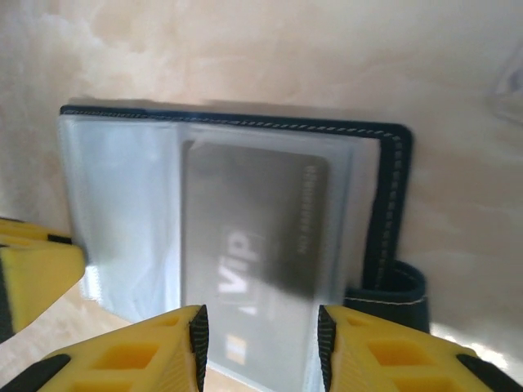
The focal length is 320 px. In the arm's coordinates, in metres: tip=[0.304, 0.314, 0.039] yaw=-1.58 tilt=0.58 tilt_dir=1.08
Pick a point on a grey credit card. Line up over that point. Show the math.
Grey credit card: at (253, 237)
Going straight down, the gripper lands at: (287, 297)
Gap right in the picture ≈ -0.013 m
Gap up in the picture ≈ 0.019 m
Picture right, in the arm's axes = (cos(yaw), sin(yaw)) = (cos(-1.58), sin(-1.58)) = (-0.009, -1.000)
Picture up, in the arm's axes = (-sin(yaw), cos(yaw)) = (1.000, -0.009)
Move = gap right × picture right + gap up × picture up = -0.013 × (-0.009, -1.000) + 0.019 × (1.000, -0.009) = (0.019, 0.013) m
New position = tip + move = (0.304, 0.314) + (0.019, 0.013) = (0.323, 0.327) m
Distance to move = √(0.019² + 0.013²) = 0.023 m
Already lined up (within 0.02 m)? 0.023 ≥ 0.02, so no
